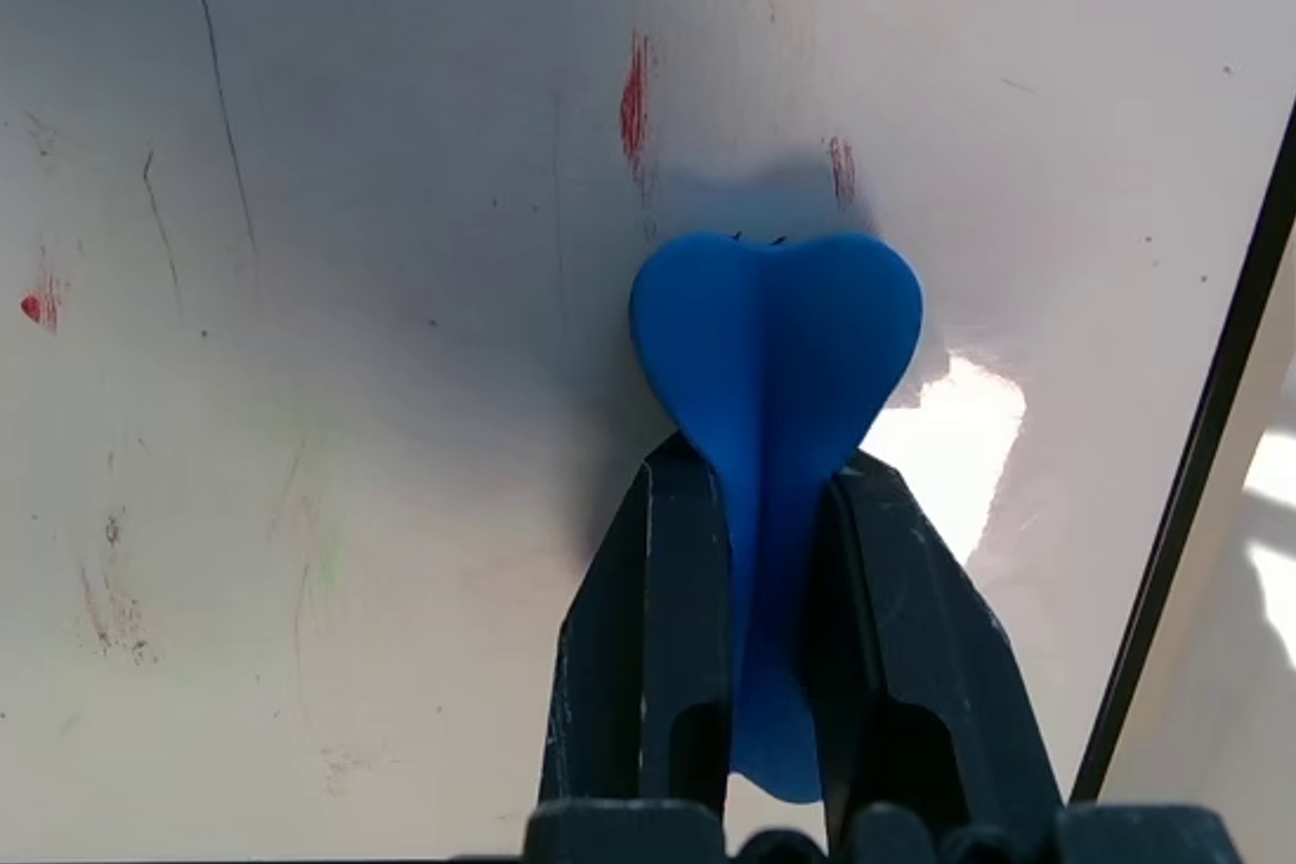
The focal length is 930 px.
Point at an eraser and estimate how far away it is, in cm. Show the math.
Pixel: (775, 343)
Edges: (776, 244), (776, 794)
Apparent size = 794 − 244 = 550 px
True size ≈ 6.7 cm
Depth = focal length × true size ÷ apparent size = 930 × 6.7 ÷ 550 = 11.3 cm
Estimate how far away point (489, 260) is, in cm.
12.5
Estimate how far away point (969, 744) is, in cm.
7.4
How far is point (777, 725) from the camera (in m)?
0.112
